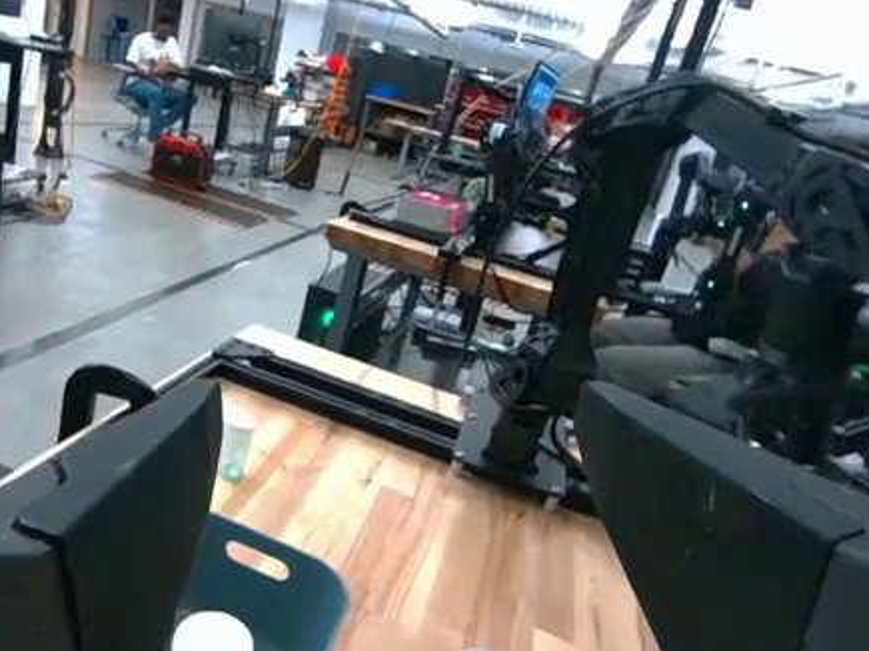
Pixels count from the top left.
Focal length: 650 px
the teal bin at (290,608) fingertip range (cm): 38.1
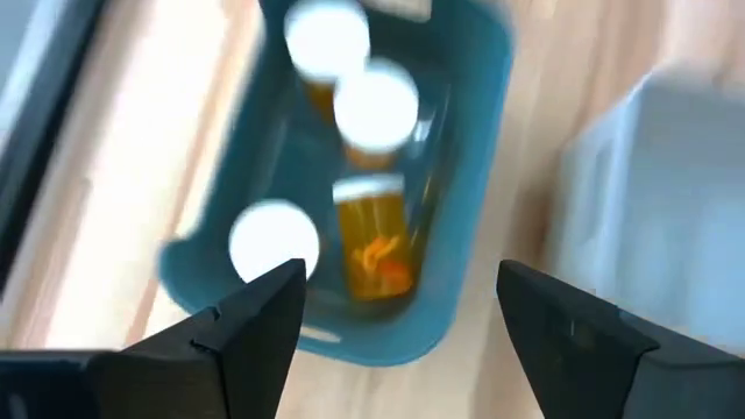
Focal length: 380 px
the teal bin at (283,162) fingertip range (cm): 17.4
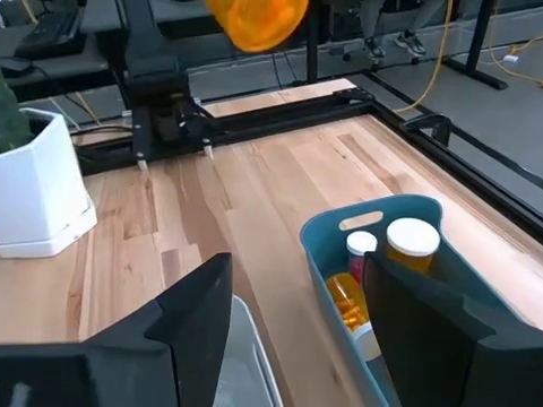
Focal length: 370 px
the white cap at (414,239) fingertip range (cm): 25.1
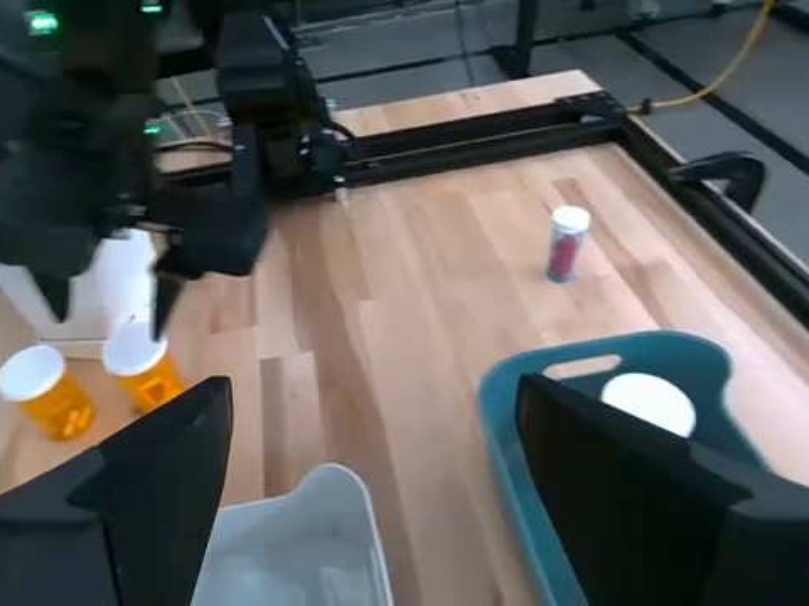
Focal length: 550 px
the white cap at (32,371) fingertip range (cm): 34.9
